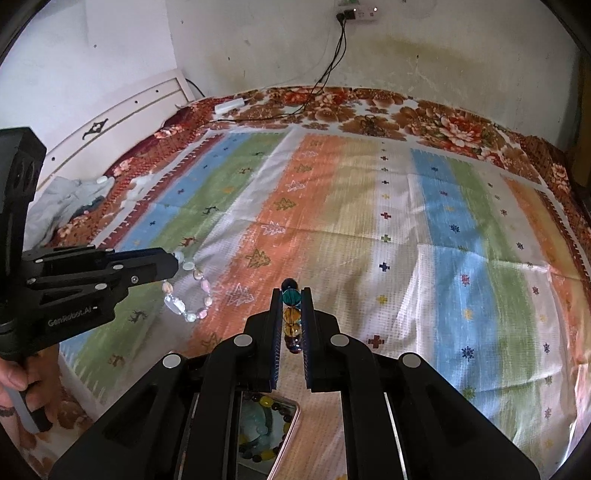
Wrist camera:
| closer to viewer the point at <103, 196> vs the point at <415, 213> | The point at <415, 213> |
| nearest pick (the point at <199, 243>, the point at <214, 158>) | The point at <199, 243> |
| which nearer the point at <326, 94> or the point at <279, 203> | The point at <279, 203> |
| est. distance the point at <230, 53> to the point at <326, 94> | 0.55 meters |
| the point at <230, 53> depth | 0.83 meters |
